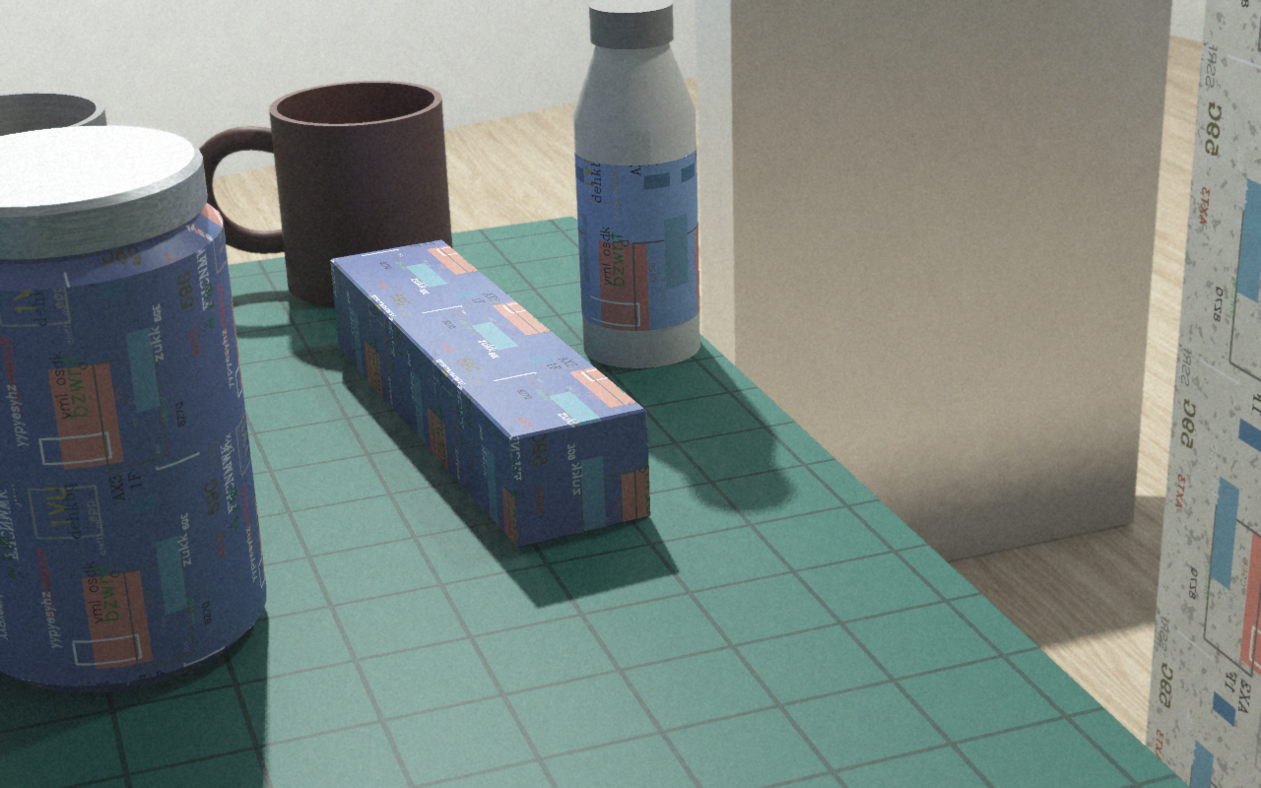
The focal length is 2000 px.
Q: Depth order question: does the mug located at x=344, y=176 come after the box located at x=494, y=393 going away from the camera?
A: Yep.
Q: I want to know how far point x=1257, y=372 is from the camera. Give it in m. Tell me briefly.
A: That's 1.010 m.
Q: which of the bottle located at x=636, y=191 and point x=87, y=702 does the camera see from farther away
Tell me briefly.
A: The bottle located at x=636, y=191 is more distant.
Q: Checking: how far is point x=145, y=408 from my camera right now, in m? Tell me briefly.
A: I'd estimate 0.515 m.
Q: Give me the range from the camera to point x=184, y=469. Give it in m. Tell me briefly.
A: Close to 0.528 m.
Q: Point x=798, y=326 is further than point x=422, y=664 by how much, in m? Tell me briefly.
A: Just about 1.447 m.
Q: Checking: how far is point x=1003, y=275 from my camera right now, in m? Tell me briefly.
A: Around 2.062 m.
